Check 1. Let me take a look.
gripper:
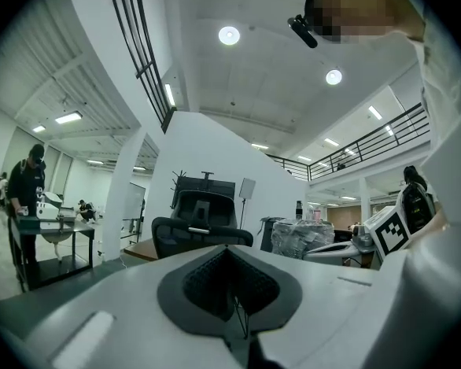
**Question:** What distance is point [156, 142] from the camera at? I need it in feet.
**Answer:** 7.4 feet.

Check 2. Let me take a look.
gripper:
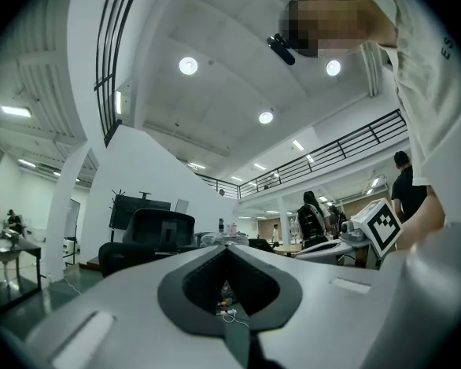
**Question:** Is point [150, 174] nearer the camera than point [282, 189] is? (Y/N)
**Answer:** Y.

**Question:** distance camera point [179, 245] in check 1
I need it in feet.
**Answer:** 1.6 feet.

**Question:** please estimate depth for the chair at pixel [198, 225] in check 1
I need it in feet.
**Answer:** 1.5 feet.

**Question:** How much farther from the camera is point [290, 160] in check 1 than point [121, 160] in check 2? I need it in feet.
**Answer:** 9.4 feet.

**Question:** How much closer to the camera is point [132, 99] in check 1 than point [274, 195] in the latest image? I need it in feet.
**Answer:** 10.9 feet.

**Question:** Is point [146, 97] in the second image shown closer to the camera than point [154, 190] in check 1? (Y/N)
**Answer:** N.

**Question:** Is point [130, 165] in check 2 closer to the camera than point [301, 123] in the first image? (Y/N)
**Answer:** Y.

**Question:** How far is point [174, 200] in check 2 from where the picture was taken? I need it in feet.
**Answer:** 8.9 feet.

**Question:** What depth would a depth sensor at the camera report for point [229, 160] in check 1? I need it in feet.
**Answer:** 8.9 feet.

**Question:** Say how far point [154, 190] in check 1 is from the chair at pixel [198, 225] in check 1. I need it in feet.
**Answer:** 7.8 feet.

